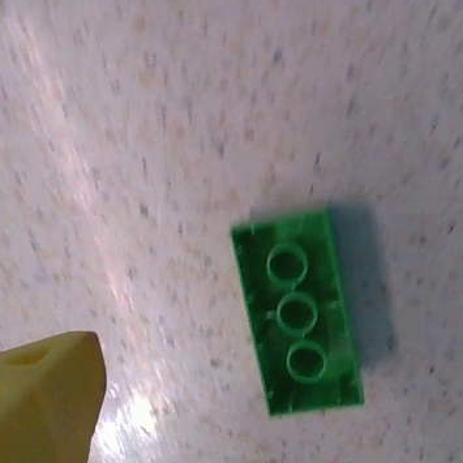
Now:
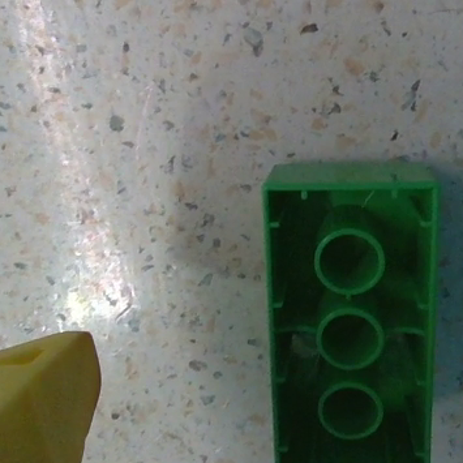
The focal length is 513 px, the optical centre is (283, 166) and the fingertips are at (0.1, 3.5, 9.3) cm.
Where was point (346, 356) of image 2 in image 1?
[298, 328]
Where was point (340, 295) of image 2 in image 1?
[288, 290]
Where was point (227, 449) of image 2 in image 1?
[244, 424]
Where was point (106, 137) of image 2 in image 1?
[139, 219]
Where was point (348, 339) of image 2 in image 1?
[300, 316]
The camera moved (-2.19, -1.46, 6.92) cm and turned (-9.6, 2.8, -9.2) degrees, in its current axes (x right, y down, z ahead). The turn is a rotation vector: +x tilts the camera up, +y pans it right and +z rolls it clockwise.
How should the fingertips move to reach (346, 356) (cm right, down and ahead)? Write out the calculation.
In image 1: (298, 328)
Lens distortion: small
Corrected for the turn = (298, 328) rotated by (9.6, -2.8, 9.2) degrees = (254, 236)
Disparity in y = 236 - 356 = -120 px
Pixels from centre = 236 - 166 = 70 px
Depth = (focal length * move down - pixels from centre * move ahead) / disparity = (513 * (-1.46) - 70 * 6.92) / (-120) = (-748.98 - 484.4) / (-120) = -1233.38 / (-120) = 10.3 cm
Right of the camera = (x - centre x) * depth / focal length = (346 - 283) * 10.3 / 513 = 1.3 cm
Down from the camera = (y - centre y) * depth / focal length = (356 - 166) * 10.3 / 513 = 3.8 cm
Offset = (right, down, depth) - fingertips = (1.3, 3.8, 10.3) - (0.1, 3.5, 9.3) = (1.2, 0.3, 1.0) cm
If I closed now, would that point be between the fingertips? maybe
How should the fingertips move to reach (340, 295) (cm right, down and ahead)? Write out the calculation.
In image 1: (288, 290)
Lens distortion: small
Corrected for the turn = (288, 290) rotated by (9.6, -2.8, 9.2) degrees = (251, 199)
Disparity in y = 199 - 295 = -96 px
Pixels from centre = 199 - 166 = 33 px
Depth = (focal length * move down - pixels from centre * move ahead) / disparity = (513 * (-1.46) - 33 * 6.92) / (-96) = (-748.98 - 228.36) / (-96) = -977.34 / (-96) = 10.2 cm
Right of the camera = (x - centre x) * depth / focal length = (340 - 283) * 10.2 / 513 = 1.1 cm
Down from the camera = (y - centre y) * depth / focal length = (295 - 166) * 10.2 / 513 = 2.6 cm
Offset = (right, down, depth) - fingertips = (1.1, 2.6, 10.2) - (0.1, 3.5, 9.3) = (1.0, -0.9, 0.9) cm
If I closed now, would that point be between the fingertips? maybe
